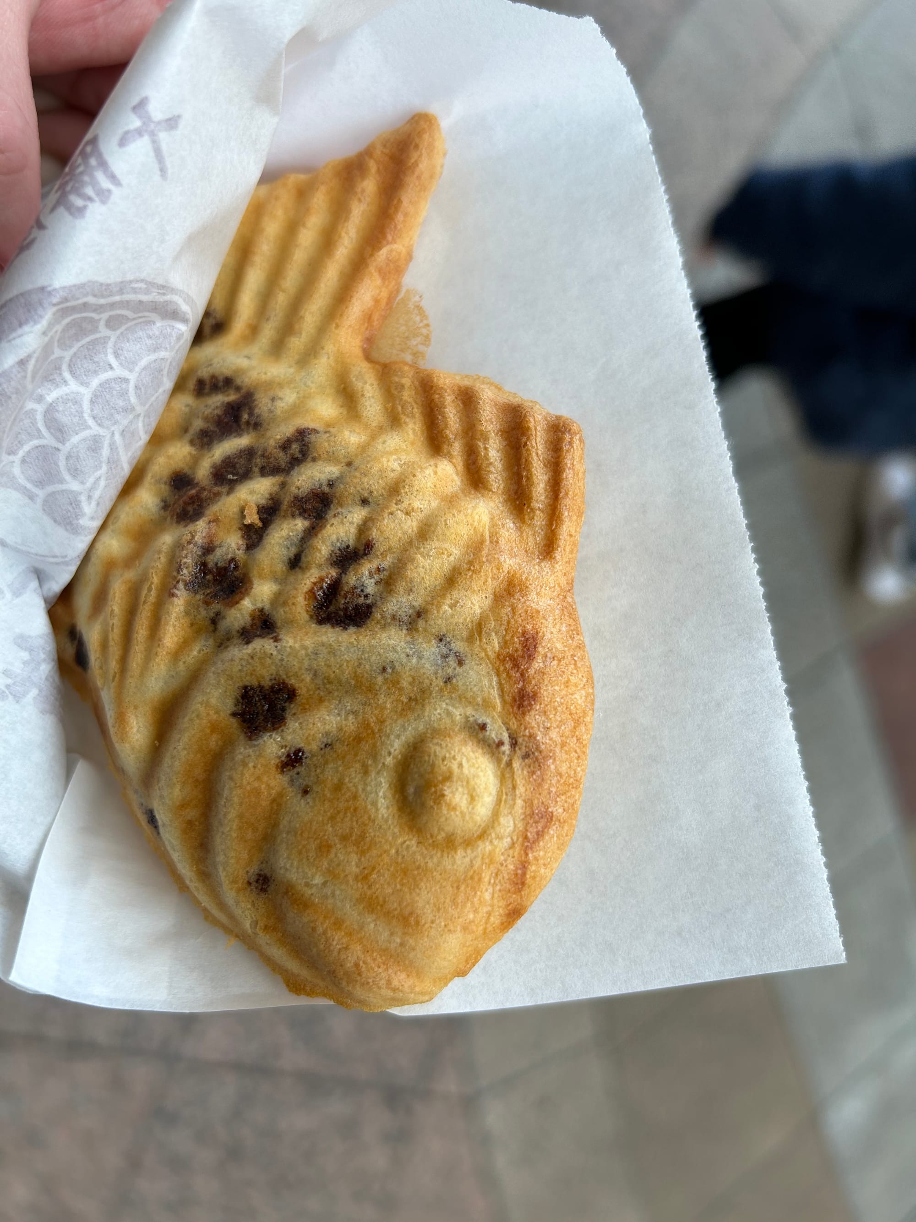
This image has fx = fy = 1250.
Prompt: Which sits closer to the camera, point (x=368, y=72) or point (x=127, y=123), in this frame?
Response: point (x=127, y=123)

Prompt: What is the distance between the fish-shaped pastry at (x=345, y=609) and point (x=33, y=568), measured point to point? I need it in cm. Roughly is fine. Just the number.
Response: 6

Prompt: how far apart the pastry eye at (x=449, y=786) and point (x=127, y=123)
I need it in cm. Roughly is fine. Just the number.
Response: 12

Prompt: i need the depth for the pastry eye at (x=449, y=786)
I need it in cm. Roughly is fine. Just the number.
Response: 19

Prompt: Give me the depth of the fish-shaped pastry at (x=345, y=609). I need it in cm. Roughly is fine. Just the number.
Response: 20

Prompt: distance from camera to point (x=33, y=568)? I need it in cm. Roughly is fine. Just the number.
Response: 22

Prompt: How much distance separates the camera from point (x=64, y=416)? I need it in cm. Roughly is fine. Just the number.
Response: 21

